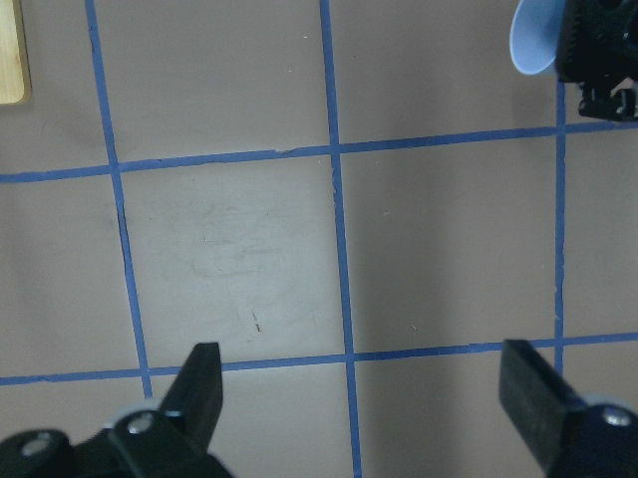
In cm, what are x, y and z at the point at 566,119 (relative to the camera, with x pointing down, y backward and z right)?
(-12.4, -48.7, 25.1)

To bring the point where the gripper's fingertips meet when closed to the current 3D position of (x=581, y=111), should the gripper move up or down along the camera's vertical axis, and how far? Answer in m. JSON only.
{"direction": "up", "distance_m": 0.135}

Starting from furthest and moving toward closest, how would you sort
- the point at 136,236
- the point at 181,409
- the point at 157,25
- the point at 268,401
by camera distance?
the point at 268,401 > the point at 136,236 > the point at 157,25 > the point at 181,409

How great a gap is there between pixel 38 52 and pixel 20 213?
173mm

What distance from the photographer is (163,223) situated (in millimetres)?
511

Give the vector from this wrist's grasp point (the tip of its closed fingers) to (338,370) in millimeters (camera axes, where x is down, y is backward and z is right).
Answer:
(116, -381, 1)

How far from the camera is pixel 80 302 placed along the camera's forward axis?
20.78 inches

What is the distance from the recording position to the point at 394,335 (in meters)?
0.53

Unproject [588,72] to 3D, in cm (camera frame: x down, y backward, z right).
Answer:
(-11.9, -33.3, 18.7)

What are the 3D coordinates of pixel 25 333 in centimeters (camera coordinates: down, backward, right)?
(11.0, -53.5, -34.8)

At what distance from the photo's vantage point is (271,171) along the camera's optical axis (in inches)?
19.68

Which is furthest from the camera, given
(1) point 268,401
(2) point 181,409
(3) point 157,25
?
(1) point 268,401

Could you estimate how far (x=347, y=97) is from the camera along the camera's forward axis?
485 millimetres

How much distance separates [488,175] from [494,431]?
303 mm

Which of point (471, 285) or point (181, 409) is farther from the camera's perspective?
point (471, 285)

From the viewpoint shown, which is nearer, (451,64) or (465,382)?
(451,64)

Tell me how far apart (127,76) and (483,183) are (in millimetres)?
392

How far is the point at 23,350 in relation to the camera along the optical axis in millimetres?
539

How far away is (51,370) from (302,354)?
0.29m

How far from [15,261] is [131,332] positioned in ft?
0.49

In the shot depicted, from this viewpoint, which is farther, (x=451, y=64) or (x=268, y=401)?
(x=268, y=401)

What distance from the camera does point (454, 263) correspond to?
0.52 m

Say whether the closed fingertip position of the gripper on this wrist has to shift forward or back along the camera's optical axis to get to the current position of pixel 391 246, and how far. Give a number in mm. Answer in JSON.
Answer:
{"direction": "forward", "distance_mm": 354}

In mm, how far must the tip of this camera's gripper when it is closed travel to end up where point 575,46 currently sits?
286

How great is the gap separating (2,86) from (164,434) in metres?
0.53

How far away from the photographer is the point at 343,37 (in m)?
0.47

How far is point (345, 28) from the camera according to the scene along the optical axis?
0.47 meters
